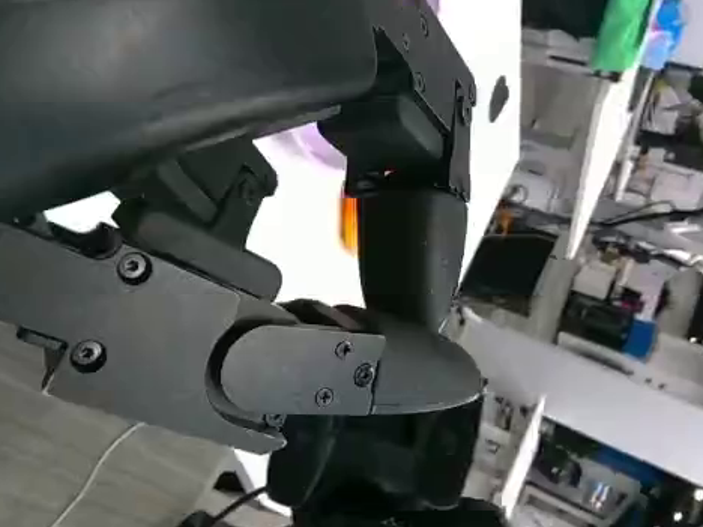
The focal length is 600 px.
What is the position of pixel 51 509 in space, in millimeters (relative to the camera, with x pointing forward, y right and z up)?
(1344, -657, -544)

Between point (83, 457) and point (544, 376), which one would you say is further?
point (544, 376)

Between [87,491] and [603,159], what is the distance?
1.45 meters

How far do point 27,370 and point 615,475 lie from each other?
4.38m

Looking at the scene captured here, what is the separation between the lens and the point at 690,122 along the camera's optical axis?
7.512 feet

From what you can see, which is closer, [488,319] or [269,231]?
[269,231]

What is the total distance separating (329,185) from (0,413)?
3.344ft

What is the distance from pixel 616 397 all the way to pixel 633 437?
0.23m

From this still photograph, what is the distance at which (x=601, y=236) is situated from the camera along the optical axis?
2552 mm

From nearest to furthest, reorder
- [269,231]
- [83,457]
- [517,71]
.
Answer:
1. [269,231]
2. [517,71]
3. [83,457]

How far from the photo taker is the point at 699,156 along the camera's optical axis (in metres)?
2.27

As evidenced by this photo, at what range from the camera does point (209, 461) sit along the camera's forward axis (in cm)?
185.6

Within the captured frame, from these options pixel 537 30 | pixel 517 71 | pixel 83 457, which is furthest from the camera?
pixel 83 457

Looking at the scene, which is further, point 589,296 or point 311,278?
point 589,296

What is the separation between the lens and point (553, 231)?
280.3 centimetres

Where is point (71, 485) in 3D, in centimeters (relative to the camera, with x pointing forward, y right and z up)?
(137.2, -62.8, -50.2)

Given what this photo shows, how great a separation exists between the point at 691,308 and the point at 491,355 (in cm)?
200.6

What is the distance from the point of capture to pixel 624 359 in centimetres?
434.3

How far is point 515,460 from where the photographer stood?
2829mm

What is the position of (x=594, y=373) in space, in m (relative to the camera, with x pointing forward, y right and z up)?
(3.263, 1.365, -0.620)

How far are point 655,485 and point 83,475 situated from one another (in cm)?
427.8

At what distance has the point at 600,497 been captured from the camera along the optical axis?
14.488ft

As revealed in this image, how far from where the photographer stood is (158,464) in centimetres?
163.3
